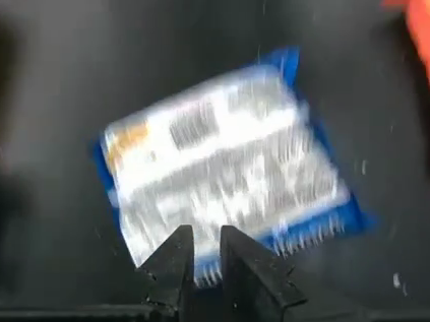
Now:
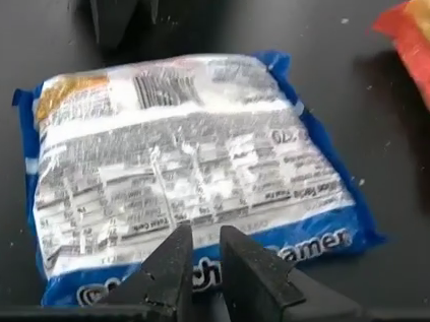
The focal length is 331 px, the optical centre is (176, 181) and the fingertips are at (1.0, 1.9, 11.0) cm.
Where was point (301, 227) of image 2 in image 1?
[304, 225]
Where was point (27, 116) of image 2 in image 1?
[102, 162]
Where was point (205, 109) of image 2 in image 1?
[225, 141]
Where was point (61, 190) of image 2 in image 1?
[138, 224]
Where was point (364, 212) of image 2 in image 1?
[356, 206]
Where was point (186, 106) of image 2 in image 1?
[210, 141]
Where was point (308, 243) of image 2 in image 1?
[310, 238]
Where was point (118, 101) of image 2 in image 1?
[160, 147]
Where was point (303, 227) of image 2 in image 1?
[306, 225]
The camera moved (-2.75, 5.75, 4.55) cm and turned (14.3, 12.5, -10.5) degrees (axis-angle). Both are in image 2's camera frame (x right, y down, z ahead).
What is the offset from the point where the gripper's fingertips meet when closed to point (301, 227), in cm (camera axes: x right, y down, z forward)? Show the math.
Same point in image 1: (304, 225)
Lens distortion: small
Without the rotation = (304, 225) rotated by (-14.3, -12.5, 10.5) degrees = (215, 326)
Disparity in y = 326 - 227 = 99 px
Pixels from centre = 326 - 181 = 145 px
Depth = (focal length · move down - pixels from centre · move ahead) / disparity = (331 · 5.75 - 145 · 4.55) / 99 = (1903.25 - 659.75) / 99 = 1243.5 / 99 = 12.6 cm
Right of the camera = (x - centre x) · depth / focal length = (301 - 176) · 12.6 / 331 = 4.8 cm
Down from the camera = (y - centre y) · depth / focal length = (227 - 181) · 12.6 / 331 = 1.8 cm
Offset = (right, down, depth) - fingertips = (4.8, 1.8, 12.6) - (1.0, 1.9, 11.0) = (3.8, -0.1, 1.6) cm
If I closed now, would that point be between the fingertips? no
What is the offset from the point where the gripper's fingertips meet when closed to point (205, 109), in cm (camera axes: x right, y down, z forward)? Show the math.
Same point in image 1: (225, 141)
Lens distortion: small
Without the rotation = (225, 141) rotated by (-14.3, -12.5, 10.5) degrees = (151, 227)
Disparity in y = 227 - 109 = 118 px
Pixels from centre = 227 - 181 = 46 px
Depth = (focal length · move down - pixels from centre · move ahead) / disparity = (331 · 5.75 - 46 · 4.55) / 118 = (1903.25 - 209.3) / 118 = 1693.95 / 118 = 14.4 cm
Right of the camera = (x - centre x) · depth / focal length = (205 - 176) · 14.4 / 331 = 1.3 cm
Down from the camera = (y - centre y) · depth / focal length = (109 - 181) · 14.4 / 331 = -3.1 cm
Offset = (right, down, depth) - fingertips = (1.3, -3.1, 14.4) - (1.0, 1.9, 11.0) = (0.3, -5.0, 3.4) cm
If I closed now, would that point be between the fingertips? no
